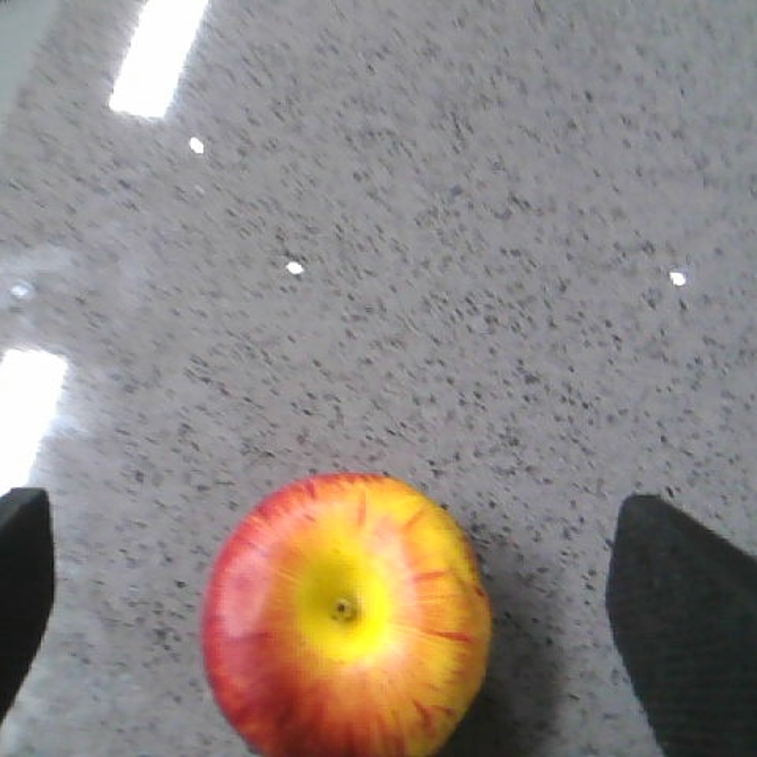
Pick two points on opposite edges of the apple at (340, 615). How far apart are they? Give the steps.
Real size ≈ 6.7 cm
Edge pixels: (202, 615), (489, 615)
Size in pixels = 489 - 202 = 287 px
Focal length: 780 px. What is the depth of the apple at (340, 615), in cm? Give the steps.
Depth = focal length × real size / size in pixels = 780 × 6.7 / 287 = 18.2 cm
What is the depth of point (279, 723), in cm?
17.0
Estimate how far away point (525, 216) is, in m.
0.29
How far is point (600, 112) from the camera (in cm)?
30.9
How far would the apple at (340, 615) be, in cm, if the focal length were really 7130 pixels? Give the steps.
Depth = focal length × real size / size in pixels = 7130 × 6.7 / 287 = 166.4 cm
